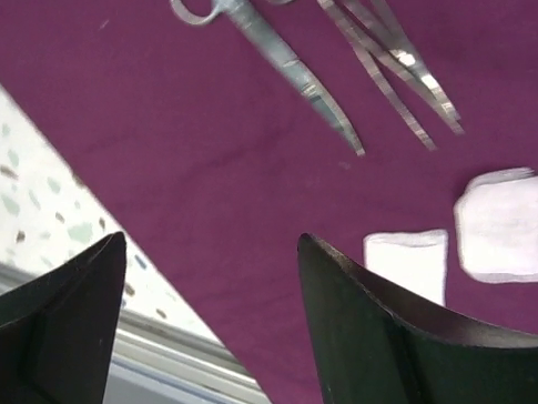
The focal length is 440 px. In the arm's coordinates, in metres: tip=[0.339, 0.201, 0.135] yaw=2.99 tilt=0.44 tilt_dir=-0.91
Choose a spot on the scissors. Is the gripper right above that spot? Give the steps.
Scissors: pixel (230, 1)
Where the gripper would land: (283, 110)
Error right in the image ≈ -0.032 m
Error up in the image ≈ 0.057 m
Image right, in the arm's axes = (cos(yaw), sin(yaw)) = (cos(2.99), sin(2.99)) = (-0.989, 0.151)
Image up, in the arm's axes = (-sin(yaw), cos(yaw)) = (-0.151, -0.989)
Move = error right × image right + error up × image up = -0.032 × (-0.989, 0.151) + 0.057 × (-0.151, -0.989) = (0.023, -0.061) m
Target = tip + move = (0.339, 0.201) + (0.023, -0.061) = (0.362, 0.140) m
Length of the move = √(0.023² + (-0.061)²) = 0.065 m
Lined up (within 0.02 m)? 0.065 ≥ 0.02, so no
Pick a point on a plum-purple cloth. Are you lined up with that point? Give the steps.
Plum-purple cloth: pixel (192, 140)
Where the gripper would land: (283, 110)
Error right in the image ≈ -0.056 m
Error up in the image ≈ -0.028 m
Image right, in the arm's axes = (cos(yaw), sin(yaw)) = (cos(2.99), sin(2.99)) = (-0.989, 0.151)
Image up, in the arm's axes = (-sin(yaw), cos(yaw)) = (-0.151, -0.989)
Move = error right × image right + error up × image up = -0.056 × (-0.989, 0.151) + (-0.028) × (-0.151, -0.989) = (0.060, 0.019) m
Target = tip + move = (0.339, 0.201) + (0.060, 0.019) = (0.399, 0.220) m
Length of the move = √(0.060² + 0.019²) = 0.063 m
Lined up (within 0.02 m)? 0.063 ≥ 0.02, so no
